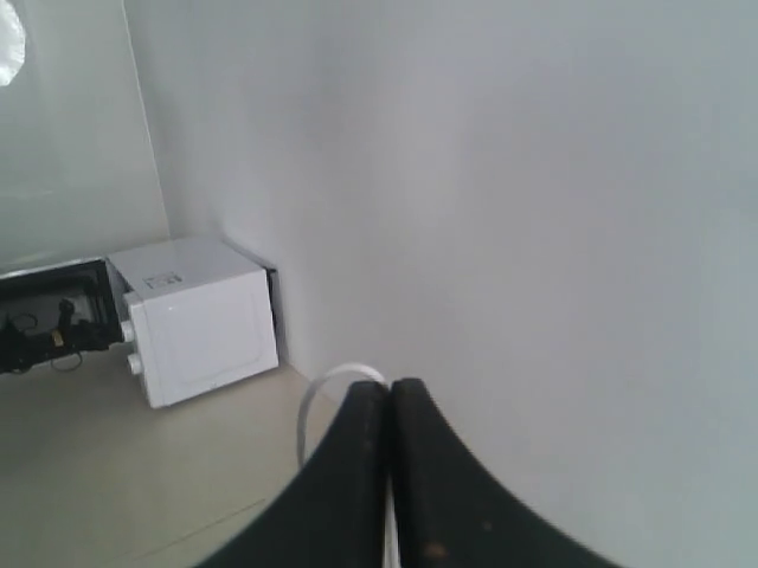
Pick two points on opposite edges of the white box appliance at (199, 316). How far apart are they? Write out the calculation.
Actual size ≈ 31.4 cm
Endpoints: (124, 332), (271, 301)
Size in the image = √((271 − 124)² + (332 − 301)²) = 150 px
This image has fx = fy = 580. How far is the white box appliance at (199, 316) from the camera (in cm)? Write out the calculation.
Distance from the camera = focal length × actual size / size in the image = 580 × 31.4 / 150 = 121.4 cm
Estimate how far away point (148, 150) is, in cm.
202.6
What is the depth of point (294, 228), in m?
1.19
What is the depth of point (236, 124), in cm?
132.3
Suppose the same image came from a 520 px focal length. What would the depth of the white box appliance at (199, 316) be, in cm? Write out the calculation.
Distance from the camera = focal length × actual size / size in the image = 520 × 31.4 / 150 = 108.9 cm
